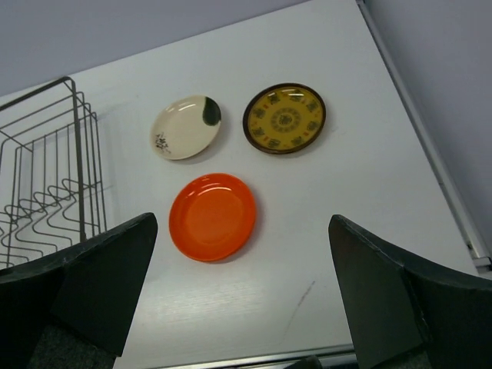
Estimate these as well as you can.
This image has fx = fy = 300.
Up or down in the image: which way must the dish rack located at <51, 194> move to reach the yellow-patterned plate located at <284, 118>?
(A) up (B) down
A

If the yellow-patterned plate located at <284, 118> were picked up and set down at the dish rack located at <51, 194>, which way would it have moved across the image: left or right?
(A) right (B) left
B

The dish rack located at <51, 194> is the target. Which way does the orange plate located at <212, 215> have to move in the image to reach it, right or left?
(A) left (B) right
A

From this view, does the orange plate located at <212, 215> appear wider than 0.08 m?
(A) Yes (B) No
A

Does the width of the yellow-patterned plate located at <284, 118> fall short of 0.12 m?
(A) Yes (B) No
B

The yellow-patterned plate located at <284, 118> won't move. To reach it, does the orange plate located at <212, 215> go up or down in the image?
(A) down (B) up
B

